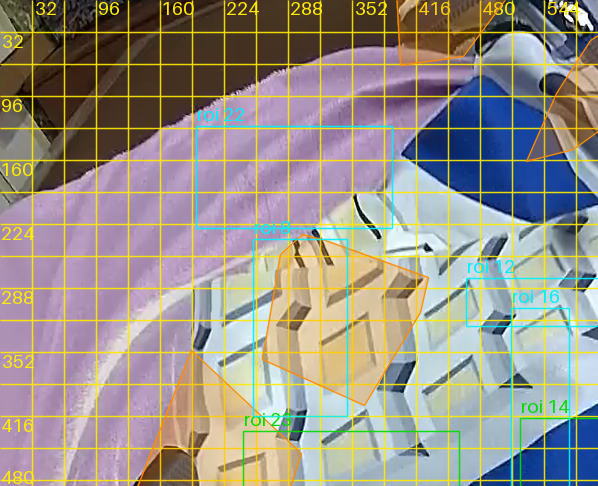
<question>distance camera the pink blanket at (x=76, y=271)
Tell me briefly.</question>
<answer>Roughly 28.1 cm from the viewpoint.</answer>
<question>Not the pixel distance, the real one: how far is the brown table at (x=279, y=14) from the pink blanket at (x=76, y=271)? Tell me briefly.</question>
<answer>roughly 27.4 cm</answer>
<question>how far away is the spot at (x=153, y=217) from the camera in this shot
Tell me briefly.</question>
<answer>Approximately 28.2 cm.</answer>
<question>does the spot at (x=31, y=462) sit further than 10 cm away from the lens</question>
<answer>Yes.</answer>
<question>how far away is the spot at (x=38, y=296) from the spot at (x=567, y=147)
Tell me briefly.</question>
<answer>Roughly 26.3 cm.</answer>
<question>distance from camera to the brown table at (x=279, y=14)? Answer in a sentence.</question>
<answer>It's 44.3 cm away.</answer>
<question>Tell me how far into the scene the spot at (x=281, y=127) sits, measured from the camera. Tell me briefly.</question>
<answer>Depth: 28.1 cm.</answer>
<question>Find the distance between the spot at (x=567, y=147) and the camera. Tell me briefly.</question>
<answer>About 17.1 cm from the camera.</answer>
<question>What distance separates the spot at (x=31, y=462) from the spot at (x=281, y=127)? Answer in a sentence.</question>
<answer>That's roughly 19.3 cm.</answer>
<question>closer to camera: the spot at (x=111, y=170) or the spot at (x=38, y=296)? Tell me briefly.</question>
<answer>the spot at (x=38, y=296)</answer>
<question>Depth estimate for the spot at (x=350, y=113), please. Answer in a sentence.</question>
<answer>I'd estimate 25.8 cm.</answer>
